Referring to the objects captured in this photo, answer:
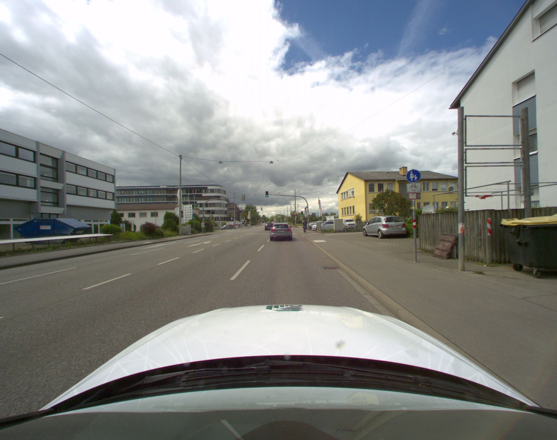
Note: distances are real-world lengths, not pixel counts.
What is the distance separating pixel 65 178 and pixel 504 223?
48.9m

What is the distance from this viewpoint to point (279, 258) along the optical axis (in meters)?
9.44

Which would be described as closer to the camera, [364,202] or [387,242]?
[387,242]

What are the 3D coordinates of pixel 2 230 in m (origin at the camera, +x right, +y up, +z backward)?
(-37.20, -1.38, -30.42)

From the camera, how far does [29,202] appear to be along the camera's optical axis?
30.5 metres

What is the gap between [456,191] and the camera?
820 centimetres

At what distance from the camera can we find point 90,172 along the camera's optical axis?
139 ft

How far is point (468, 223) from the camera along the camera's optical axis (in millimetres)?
7018

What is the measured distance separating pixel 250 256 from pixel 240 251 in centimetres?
210

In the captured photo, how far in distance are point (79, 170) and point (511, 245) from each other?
2092 inches

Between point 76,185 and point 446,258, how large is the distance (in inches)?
1934

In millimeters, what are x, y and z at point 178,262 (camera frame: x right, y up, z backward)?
(-4017, -1681, -8926)

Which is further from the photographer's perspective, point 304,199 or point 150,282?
point 304,199

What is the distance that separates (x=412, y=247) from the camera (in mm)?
10407

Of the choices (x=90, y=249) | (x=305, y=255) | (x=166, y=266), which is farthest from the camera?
(x=90, y=249)

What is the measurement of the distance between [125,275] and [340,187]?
45324mm

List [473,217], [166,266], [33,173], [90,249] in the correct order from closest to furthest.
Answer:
[473,217]
[166,266]
[90,249]
[33,173]

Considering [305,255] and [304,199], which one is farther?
[304,199]

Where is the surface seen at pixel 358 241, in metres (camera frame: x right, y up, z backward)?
(5.37, -1.42, -14.85)

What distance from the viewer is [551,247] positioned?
478 cm

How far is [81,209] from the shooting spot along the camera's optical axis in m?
38.6

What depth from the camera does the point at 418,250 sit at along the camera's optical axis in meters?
9.49

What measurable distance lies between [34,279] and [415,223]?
1186 cm
